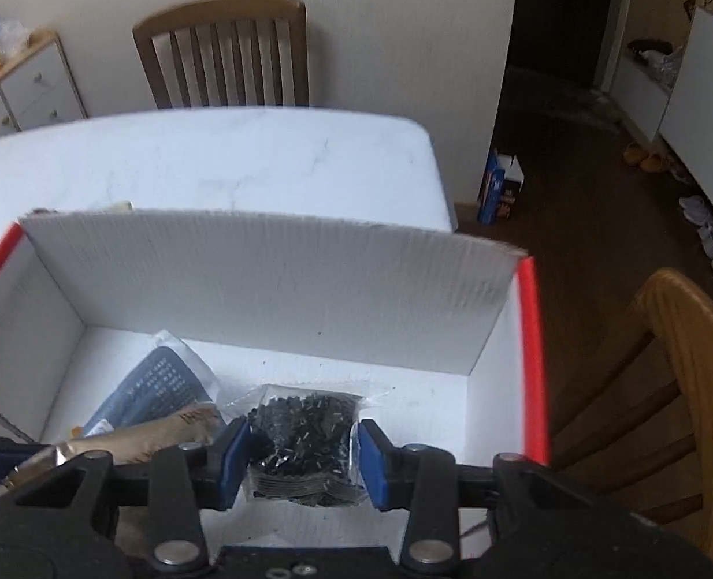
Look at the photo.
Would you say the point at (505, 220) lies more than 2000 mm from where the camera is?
No
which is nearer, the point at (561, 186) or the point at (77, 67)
point at (77, 67)
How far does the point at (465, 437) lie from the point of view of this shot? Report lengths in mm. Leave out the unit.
234
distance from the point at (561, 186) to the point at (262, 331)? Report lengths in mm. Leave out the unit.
1777
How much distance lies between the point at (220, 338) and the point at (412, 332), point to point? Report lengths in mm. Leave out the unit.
122
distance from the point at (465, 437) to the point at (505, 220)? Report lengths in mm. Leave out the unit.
1400
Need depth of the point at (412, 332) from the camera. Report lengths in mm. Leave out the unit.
235
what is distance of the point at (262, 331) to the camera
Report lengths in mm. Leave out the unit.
254
